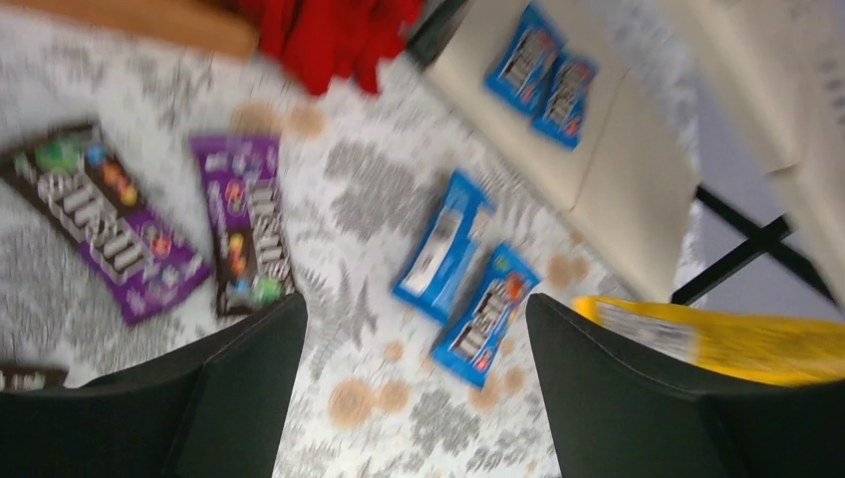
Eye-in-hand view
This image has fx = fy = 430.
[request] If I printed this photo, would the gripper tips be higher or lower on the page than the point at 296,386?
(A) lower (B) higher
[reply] B
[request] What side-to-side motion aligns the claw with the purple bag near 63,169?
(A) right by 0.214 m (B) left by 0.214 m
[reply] B
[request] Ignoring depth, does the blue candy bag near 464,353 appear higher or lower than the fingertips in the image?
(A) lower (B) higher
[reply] A
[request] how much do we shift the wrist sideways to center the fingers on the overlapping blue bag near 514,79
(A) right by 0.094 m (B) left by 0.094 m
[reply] A
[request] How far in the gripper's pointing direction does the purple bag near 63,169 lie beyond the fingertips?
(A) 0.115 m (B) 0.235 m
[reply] A
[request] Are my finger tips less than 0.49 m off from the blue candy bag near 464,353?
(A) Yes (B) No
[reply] A
